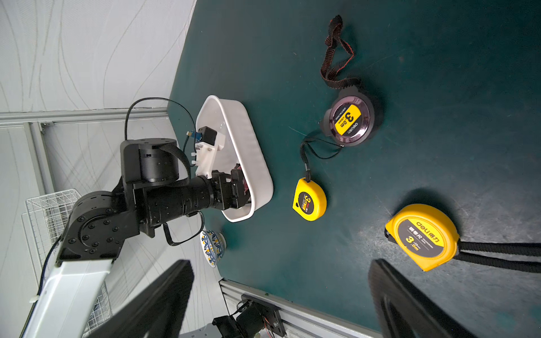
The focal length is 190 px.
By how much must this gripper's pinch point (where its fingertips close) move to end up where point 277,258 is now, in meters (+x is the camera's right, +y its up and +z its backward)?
(0.003, -0.150, -0.338)

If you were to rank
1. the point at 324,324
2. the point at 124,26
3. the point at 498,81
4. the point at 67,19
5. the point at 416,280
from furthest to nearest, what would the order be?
the point at 124,26 > the point at 67,19 > the point at 324,324 > the point at 416,280 > the point at 498,81

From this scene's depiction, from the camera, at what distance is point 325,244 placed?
12.77 inches

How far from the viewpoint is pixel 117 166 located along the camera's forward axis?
0.699 metres

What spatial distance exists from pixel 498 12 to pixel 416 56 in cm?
5.5

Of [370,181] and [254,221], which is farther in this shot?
[254,221]

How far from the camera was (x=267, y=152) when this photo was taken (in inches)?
15.31

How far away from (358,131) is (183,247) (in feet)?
2.571

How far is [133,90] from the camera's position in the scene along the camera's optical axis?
0.692 metres

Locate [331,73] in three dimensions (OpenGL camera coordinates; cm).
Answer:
(7.4, 11.3, -25.6)

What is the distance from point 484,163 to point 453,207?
0.048 meters

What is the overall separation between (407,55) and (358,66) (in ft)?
0.169

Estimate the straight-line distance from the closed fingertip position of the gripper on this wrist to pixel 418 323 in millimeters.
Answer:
57

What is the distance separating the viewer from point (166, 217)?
0.974 feet

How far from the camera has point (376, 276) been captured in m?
0.090

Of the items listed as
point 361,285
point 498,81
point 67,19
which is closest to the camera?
point 498,81

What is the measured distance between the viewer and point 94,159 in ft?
2.187

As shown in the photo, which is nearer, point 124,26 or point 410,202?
point 410,202

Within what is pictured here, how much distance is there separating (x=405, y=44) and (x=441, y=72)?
45 mm

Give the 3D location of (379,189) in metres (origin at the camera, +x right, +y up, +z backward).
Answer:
(0.131, -0.030, -0.243)

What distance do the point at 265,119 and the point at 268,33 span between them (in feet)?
0.451

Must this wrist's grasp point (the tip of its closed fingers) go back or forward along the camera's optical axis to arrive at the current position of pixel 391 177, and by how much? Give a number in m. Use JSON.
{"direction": "forward", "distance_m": 0.135}

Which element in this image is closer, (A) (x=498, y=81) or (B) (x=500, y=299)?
(A) (x=498, y=81)

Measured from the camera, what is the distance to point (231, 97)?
0.450 m

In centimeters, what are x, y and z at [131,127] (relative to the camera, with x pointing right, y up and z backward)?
(-57.9, 13.8, -75.4)

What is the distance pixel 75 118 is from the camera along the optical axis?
64.5 centimetres

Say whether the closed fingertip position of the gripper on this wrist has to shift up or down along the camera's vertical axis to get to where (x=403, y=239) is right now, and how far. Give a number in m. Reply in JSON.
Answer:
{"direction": "down", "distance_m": 0.027}
